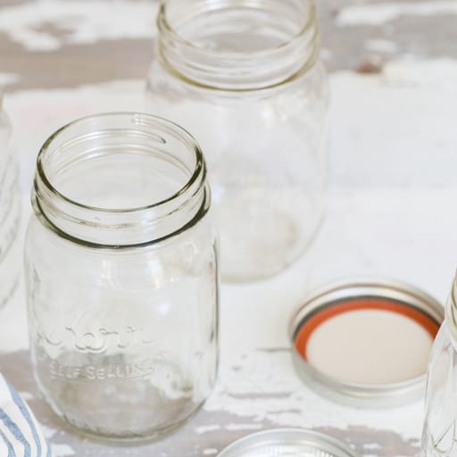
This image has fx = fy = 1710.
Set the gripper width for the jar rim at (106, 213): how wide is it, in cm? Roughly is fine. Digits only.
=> 7
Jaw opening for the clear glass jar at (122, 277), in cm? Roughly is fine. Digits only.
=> 8
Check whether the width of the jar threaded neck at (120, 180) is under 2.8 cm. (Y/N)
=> N.
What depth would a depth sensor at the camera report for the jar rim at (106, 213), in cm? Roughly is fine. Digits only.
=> 66
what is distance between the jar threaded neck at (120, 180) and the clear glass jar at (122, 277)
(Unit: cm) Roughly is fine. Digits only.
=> 7
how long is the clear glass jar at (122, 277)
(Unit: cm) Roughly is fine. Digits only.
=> 13
